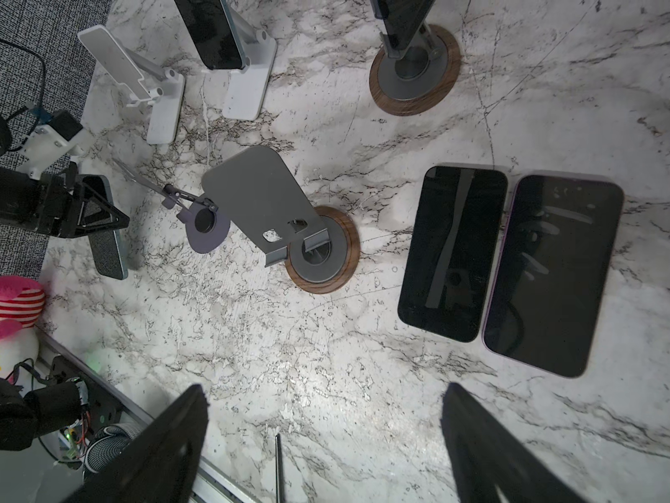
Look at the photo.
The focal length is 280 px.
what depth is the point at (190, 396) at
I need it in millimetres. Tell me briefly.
Seen from the camera, the point at (190, 396) lies at a depth of 89 millimetres.
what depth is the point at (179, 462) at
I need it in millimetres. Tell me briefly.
Seen from the camera, the point at (179, 462) lies at a depth of 78 millimetres.
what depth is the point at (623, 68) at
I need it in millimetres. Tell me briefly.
Seen from the camera, the point at (623, 68) lies at a depth of 244 millimetres.
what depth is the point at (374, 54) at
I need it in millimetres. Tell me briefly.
Seen from the camera, the point at (374, 54) lies at a depth of 333 millimetres.
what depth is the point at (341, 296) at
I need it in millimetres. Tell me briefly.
Seen from the camera, the point at (341, 296) lies at a depth of 314 millimetres.
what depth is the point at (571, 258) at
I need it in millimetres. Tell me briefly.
Seen from the camera, the point at (571, 258) lies at a depth of 236 millimetres.
